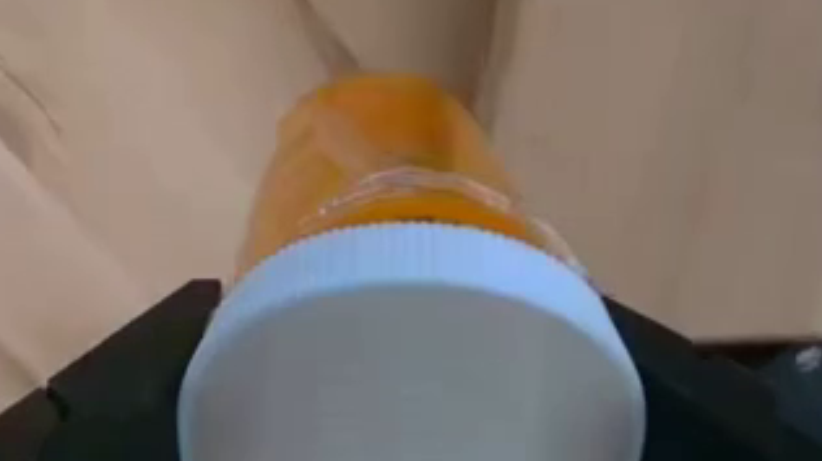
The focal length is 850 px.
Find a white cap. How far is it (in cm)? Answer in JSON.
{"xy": [412, 418], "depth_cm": 7.5}
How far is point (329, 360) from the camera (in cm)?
7.3
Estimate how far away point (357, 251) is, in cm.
7.2
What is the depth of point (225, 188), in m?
0.253
